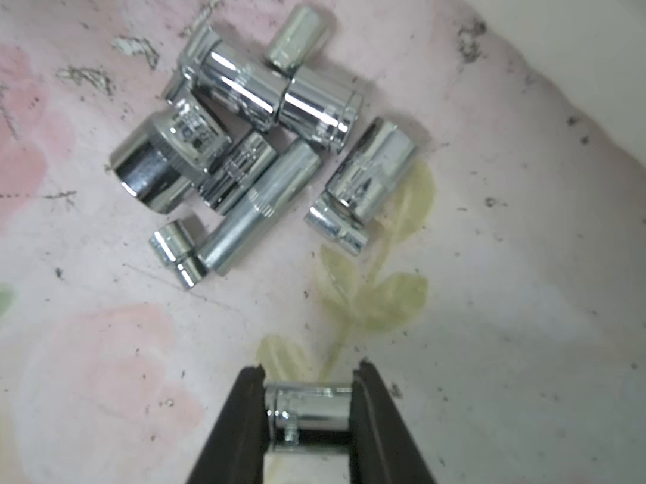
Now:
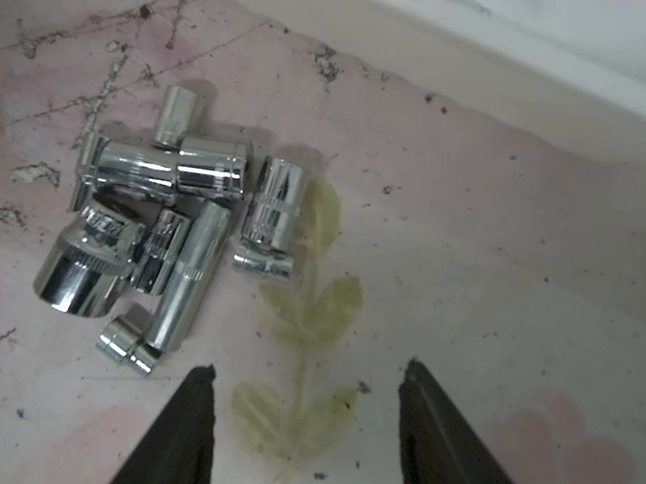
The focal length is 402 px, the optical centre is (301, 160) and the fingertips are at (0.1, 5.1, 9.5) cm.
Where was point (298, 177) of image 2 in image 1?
[407, 151]
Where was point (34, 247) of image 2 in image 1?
[114, 120]
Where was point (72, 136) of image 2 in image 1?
[181, 23]
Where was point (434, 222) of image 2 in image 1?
[531, 255]
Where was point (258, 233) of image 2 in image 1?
[346, 194]
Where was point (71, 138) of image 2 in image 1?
[180, 25]
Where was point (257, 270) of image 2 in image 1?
[329, 231]
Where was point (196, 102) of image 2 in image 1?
[321, 32]
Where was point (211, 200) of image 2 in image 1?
[305, 141]
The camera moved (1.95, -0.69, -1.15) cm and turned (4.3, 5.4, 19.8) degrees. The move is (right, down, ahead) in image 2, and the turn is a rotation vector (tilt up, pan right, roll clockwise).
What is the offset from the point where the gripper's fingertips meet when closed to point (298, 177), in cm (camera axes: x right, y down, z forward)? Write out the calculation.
Match in image 1: (407, 151)
Lens distortion: small
Corrected for the turn = (407, 151) rotated by (-4.3, -5.4, -19.8) degrees = (364, 152)
Disparity in x = 364 - 298 = 66 px
Pixels from centre = 364 - 301 = 63 px
Depth = (focal length * move right - pixels from centre * move ahead) / disparity = (402 * 1.95 - 63 * (-1.15)) / 66 = (783.9 - (-72.45)) / 66 = 856.35 / 66 = 13.0 cm
Right of the camera = (x - centre x) * depth / focal length = (298 - 301) * 13.0 / 402 = -0.1 cm
Down from the camera = (y - centre y) * depth / focal length = (177 - 160) * 13.0 / 402 = 0.5 cm
Offset = (right, down, depth) - fingertips = (-0.1, 0.5, 13.0) - (0.1, 5.1, 9.5) = (-0.2, -4.6, 3.5) cm
If I closed now, would that point be between the fingertips? no
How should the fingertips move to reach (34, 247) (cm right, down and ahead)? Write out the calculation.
Match in image 1: (114, 120)
Lens distortion: small
Corrected for the turn = (114, 120) rotated by (-4.3, -5.4, -19.8) degrees = (69, 224)
Disparity in x = 69 - 34 = 35 px
Pixels from centre = 69 - 301 = -232 px
Depth = (focal length * move right - pixels from centre * move ahead) / disparity = (402 * 1.95 - (-232) * (-1.15)) / 35 = (783.9 - 266.8) / 35 = 517.1 / 35 = 14.8 cm
Right of the camera: about -9.9 cm
Down from the camera: about 3.0 cm
Offset = (right, down, depth) - fingertips = (-9.9, 3.0, 14.8) - (0.1, 5.1, 9.5) = (-10.0, -2.1, 5.3) cm
If I closed now, would that point be between the fingertips? no
